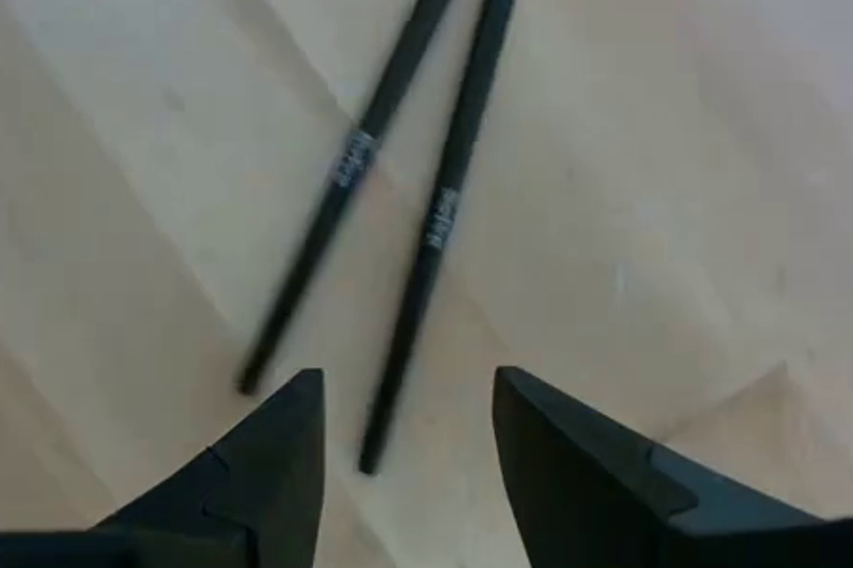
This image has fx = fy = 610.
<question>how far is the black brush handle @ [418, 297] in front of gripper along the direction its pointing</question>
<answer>2.0 centimeters</answer>
